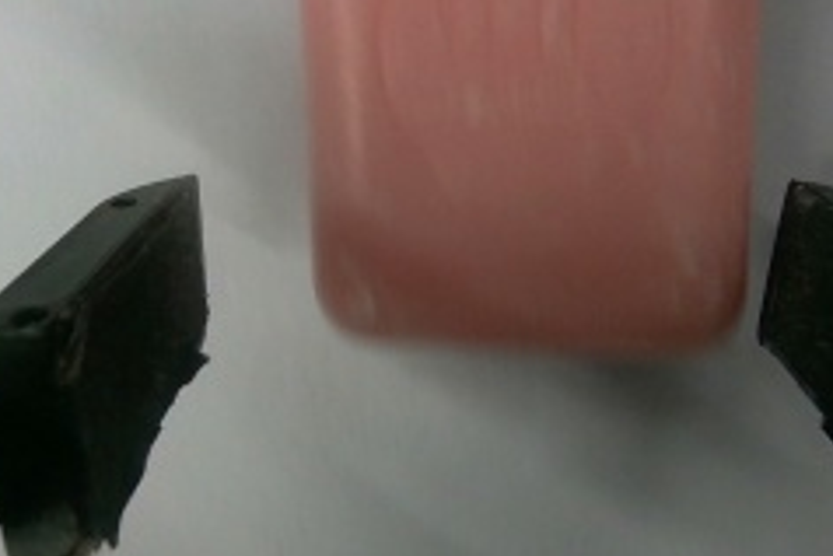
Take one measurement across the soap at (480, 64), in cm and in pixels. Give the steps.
Actual size ≈ 5.0 cm
Opposite edges: (309, 64), (754, 64)
Apparent size = 754 − 309 = 445 px
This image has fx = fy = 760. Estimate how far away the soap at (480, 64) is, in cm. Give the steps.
Distance = focal length × actual size ÷ apparent size = 760 × 5.0 ÷ 445 = 8.5 cm
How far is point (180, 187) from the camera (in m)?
0.091
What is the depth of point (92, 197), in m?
0.126
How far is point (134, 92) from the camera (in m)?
0.122
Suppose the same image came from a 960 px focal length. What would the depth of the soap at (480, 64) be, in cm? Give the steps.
Distance = focal length × actual size ÷ apparent size = 960 × 5.0 ÷ 445 = 10.8 cm
